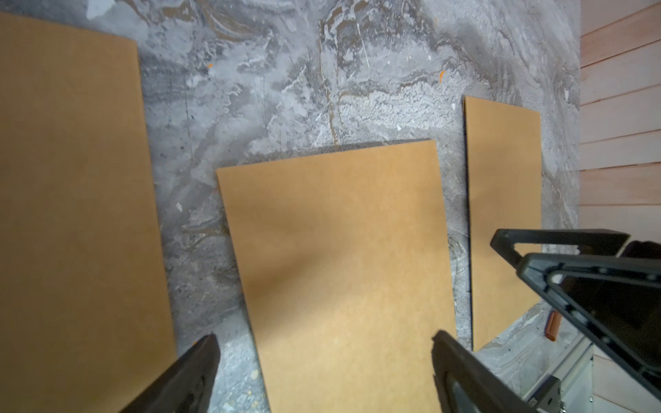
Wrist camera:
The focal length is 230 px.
- Looking at this photo, would you say pixel (201, 141) is nearer to the camera than the file bag at (340, 250)? Return JSON.
- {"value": true}
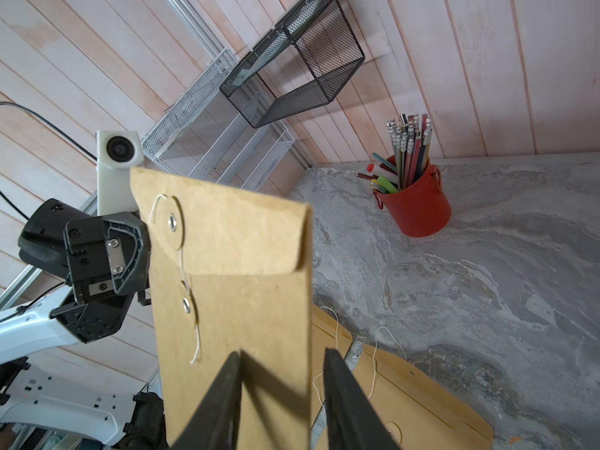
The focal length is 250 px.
- Looking at this photo, would you say the red pen pot at (416, 202) is nearer to the camera than pixel (513, 392)? Return JSON.
- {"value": false}
